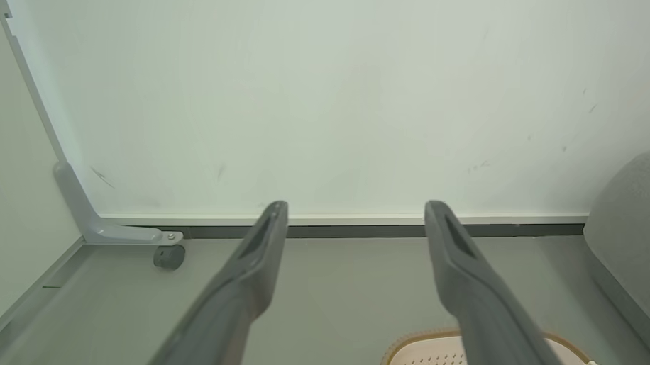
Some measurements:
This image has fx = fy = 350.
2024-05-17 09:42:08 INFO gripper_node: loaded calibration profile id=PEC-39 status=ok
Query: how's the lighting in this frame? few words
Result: bright and fairly even
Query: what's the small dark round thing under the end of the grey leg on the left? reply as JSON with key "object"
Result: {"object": "caster wheel"}
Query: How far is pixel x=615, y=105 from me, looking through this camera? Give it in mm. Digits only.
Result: 647
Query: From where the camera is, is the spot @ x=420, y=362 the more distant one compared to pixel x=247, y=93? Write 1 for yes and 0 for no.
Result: 0
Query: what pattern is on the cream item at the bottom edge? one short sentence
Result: It has rows of small holes.
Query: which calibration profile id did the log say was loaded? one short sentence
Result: The loaded calibration profile id is PEC-39.
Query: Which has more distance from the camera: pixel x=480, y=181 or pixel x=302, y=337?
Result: pixel x=480, y=181
